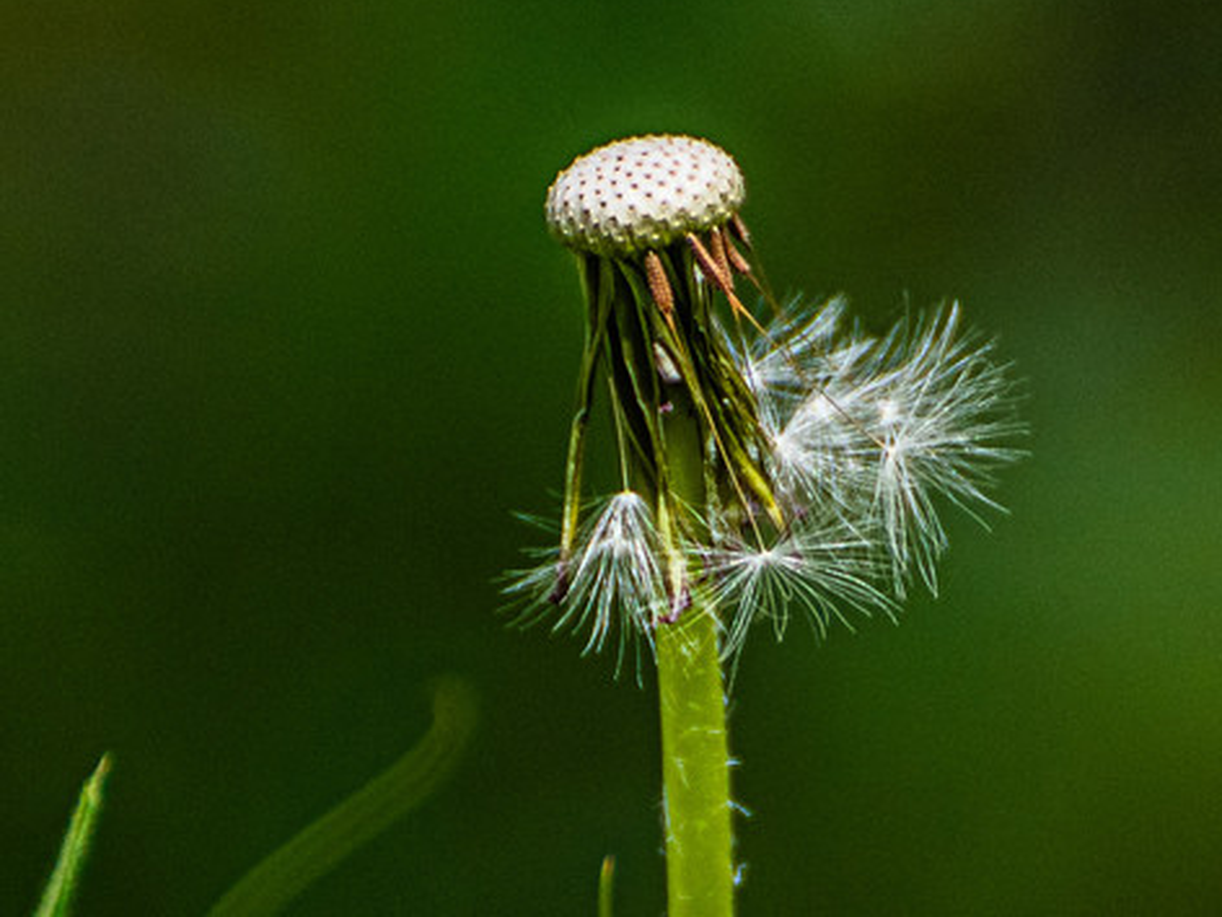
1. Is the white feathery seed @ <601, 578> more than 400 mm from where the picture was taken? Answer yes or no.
No.
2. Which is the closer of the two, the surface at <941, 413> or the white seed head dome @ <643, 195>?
The white seed head dome @ <643, 195>.
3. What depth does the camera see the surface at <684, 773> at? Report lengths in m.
0.171 m.
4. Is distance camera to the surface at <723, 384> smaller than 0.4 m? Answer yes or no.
Yes.
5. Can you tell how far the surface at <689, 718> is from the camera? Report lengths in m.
0.170 m.
